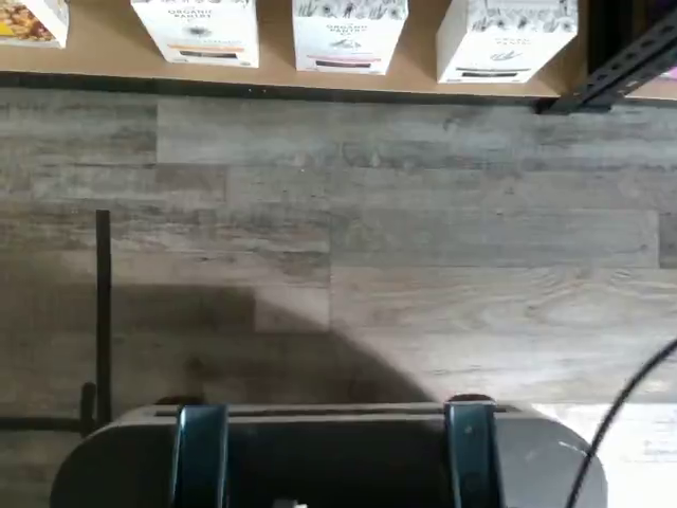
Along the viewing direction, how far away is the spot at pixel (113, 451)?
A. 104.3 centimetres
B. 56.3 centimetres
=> B. 56.3 centimetres
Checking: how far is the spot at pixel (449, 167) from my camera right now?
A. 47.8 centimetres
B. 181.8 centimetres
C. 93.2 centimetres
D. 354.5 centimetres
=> C. 93.2 centimetres
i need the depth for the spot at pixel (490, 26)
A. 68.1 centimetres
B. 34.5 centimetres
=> A. 68.1 centimetres
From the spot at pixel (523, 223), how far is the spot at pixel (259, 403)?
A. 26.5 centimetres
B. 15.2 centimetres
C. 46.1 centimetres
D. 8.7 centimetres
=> C. 46.1 centimetres
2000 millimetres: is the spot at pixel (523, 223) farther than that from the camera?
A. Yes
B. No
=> B. No
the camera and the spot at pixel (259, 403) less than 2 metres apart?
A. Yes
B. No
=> A. Yes
